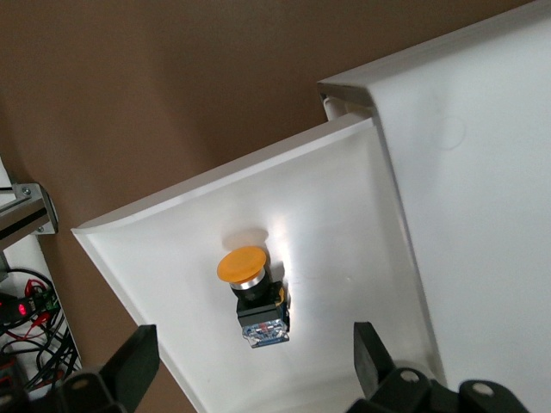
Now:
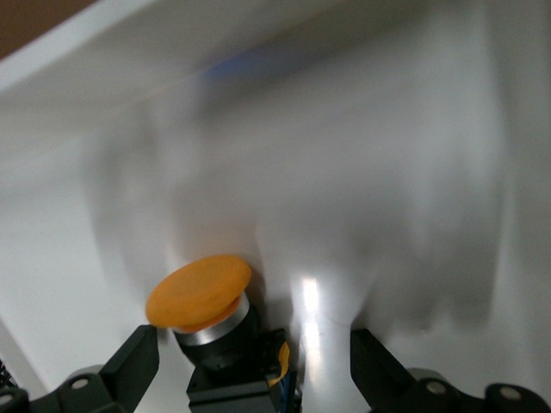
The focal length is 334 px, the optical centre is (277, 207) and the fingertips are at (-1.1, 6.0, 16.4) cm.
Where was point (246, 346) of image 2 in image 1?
[264, 289]
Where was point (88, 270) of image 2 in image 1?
[173, 255]
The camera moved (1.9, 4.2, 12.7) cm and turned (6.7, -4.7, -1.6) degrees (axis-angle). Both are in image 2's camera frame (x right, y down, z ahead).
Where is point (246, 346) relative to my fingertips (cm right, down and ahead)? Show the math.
Match in image 1: (264, 289)
Lens distortion: small
Corrected for the turn = (264, 289) rotated by (-6.7, 4.7, 1.6) degrees = (289, 332)
Disparity in x = 289 − 246 = 43 px
Pixels from centre = 289 − 277 = 12 px
Depth = (focal length × move right − pixels from centre × move ahead) ÷ disparity = (334 × 1.9 − 12 × 12.7) ÷ 43 = (634.6 − 152.4) ÷ 43 = 482.2 ÷ 43 = 11.2 cm
Right of the camera = (x − centre x) × depth ÷ focal length = (246 − 277) × 11.2 ÷ 334 = -1.0 cm
Down from the camera = (y − centre y) × depth ÷ focal length = (346 − 207) × 11.2 ÷ 334 = 4.7 cm
From the fingertips = (right, down, depth) − fingertips = (-1.0, 4.7, 11.2) − (-1.1, 6.0, 16.4) = (0.1, -1.3, -5.2) cm
If I closed now, would that point be between the fingertips? no
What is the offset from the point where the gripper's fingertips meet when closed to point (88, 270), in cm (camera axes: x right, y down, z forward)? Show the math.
Match in image 1: (173, 255)
Lens distortion: small
Corrected for the turn = (173, 255) rotated by (-6.7, 4.7, 1.6) degrees = (199, 292)
Disparity in x = 199 − 88 = 111 px
Pixels from centre = 199 − 277 = -78 px
Depth = (focal length × move right − pixels from centre × move ahead) ÷ disparity = (334 × 1.9 − (-78) × 12.7) ÷ 111 = (634.6 − (-990.6)) ÷ 111 = 1625.2 ÷ 111 = 14.6 cm
Right of the camera = (x − centre x) × depth ÷ focal length = (88 − 277) × 14.6 ÷ 334 = -8.3 cm
Down from the camera = (y − centre y) × depth ÷ focal length = (270 − 207) × 14.6 ÷ 334 = 2.8 cm
From the fingertips = (right, down, depth) − fingertips = (-8.3, 2.8, 14.6) − (-1.1, 6.0, 16.4) = (-7.2, -3.2, -1.8) cm
If I closed now, would that point be between the fingertips? no
